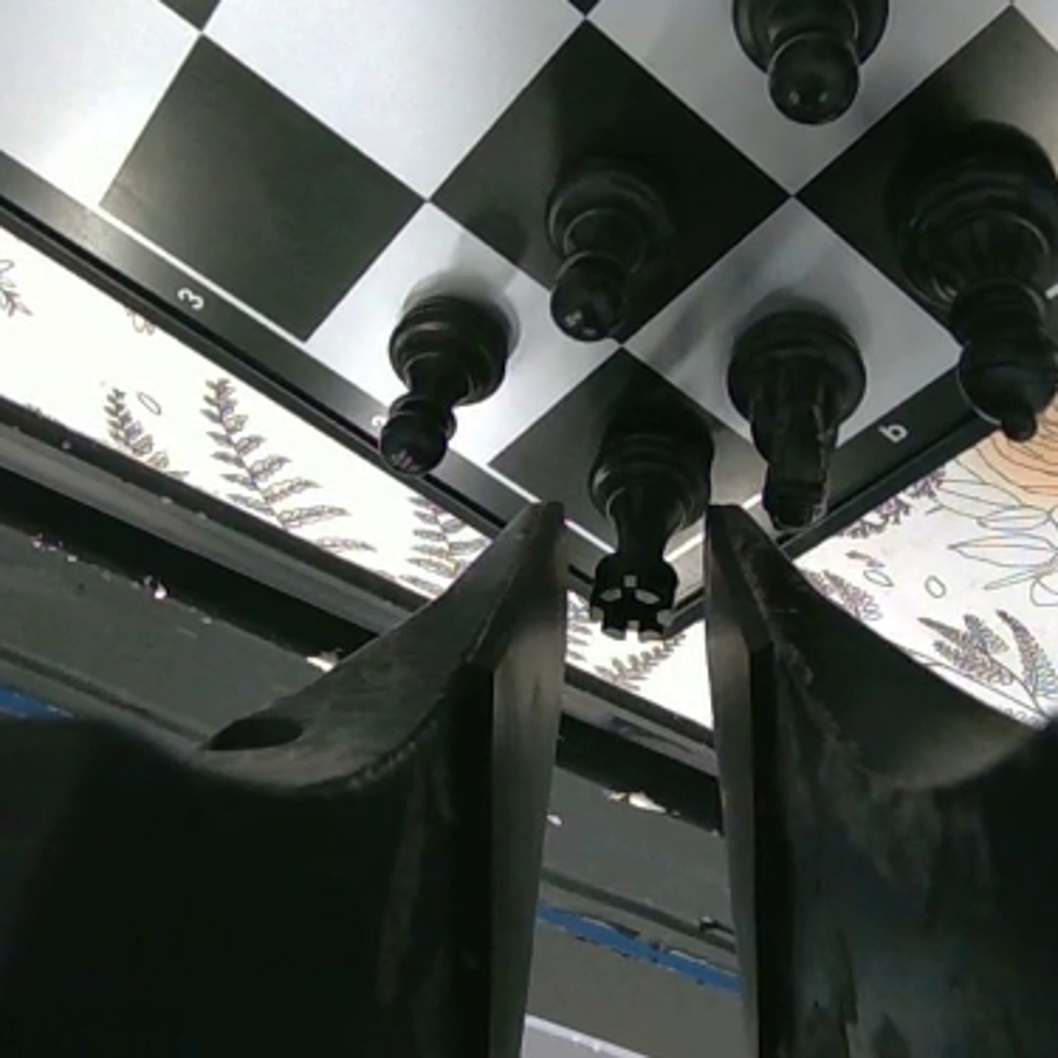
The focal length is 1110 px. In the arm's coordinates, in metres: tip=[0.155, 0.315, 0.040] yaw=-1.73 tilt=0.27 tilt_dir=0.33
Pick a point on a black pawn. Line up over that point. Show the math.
Black pawn: at (450, 339)
Where the gripper would land: (627, 536)
Gap right in the image ≈ -0.023 m
Gap up in the image ≈ 0.025 m
Image right, in the arm's axes = (cos(yaw), sin(yaw)) = (cos(-1.73), sin(-1.73)) = (-0.159, -0.987)
Image up, in the arm's axes = (-sin(yaw), cos(yaw)) = (0.987, -0.159)
Move = gap right × image right + gap up × image up = -0.023 × (-0.159, -0.987) + 0.025 × (0.987, -0.159) = (0.028, 0.019) m
Goal = tip + move = (0.155, 0.315) + (0.028, 0.019) = (0.183, 0.334) m
Distance to move = √(0.028² + 0.019²) = 0.034 m
Lined up before the move (within 0.02 m)? 0.034 ≥ 0.02, so no
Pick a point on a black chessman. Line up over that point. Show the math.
Black chessman: at (650, 472)
Where the gripper would land: (627, 536)
Gap right in the image ≈ 0.003 m
Gap up in the image ≈ 0.006 m
Image right, in the arm's axes = (cos(yaw), sin(yaw)) = (cos(-1.73), sin(-1.73)) = (-0.159, -0.987)
Image up, in the arm's axes = (-sin(yaw), cos(yaw)) = (0.987, -0.159)
Move = gap right × image right + gap up × image up = 0.003 × (-0.159, -0.987) + 0.006 × (0.987, -0.159) = (0.005, -0.004) m
Goal = tip + move = (0.155, 0.315) + (0.005, -0.004) = (0.160, 0.311) m
Distance to move = √(0.005² + (-0.004)²) = 0.006 m
Lined up before the move (within 0.02 m)? 0.006 < 0.02, so yes
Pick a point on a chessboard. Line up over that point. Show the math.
Chessboard: at (263, 1)
Where the gripper would land: (627, 536)
Gap right in the image ≈ -0.040 m
Gap up in the image ≈ 0.067 m
Image right, in the arm's axes = (cos(yaw), sin(yaw)) = (cos(-1.73), sin(-1.73)) = (-0.159, -0.987)
Image up, in the arm's axes = (-sin(yaw), cos(yaw)) = (0.987, -0.159)
Move = gap right × image right + gap up × image up = -0.040 × (-0.159, -0.987) + 0.067 × (0.987, -0.159) = (0.072, 0.029) m
Goal = tip + move = (0.155, 0.315) + (0.072, 0.029) = (0.227, 0.344) m
Distance to move = √(0.072² + 0.029²) = 0.078 m
Lined up before the move (within 0.02 m)? 0.078 ≥ 0.02, so no
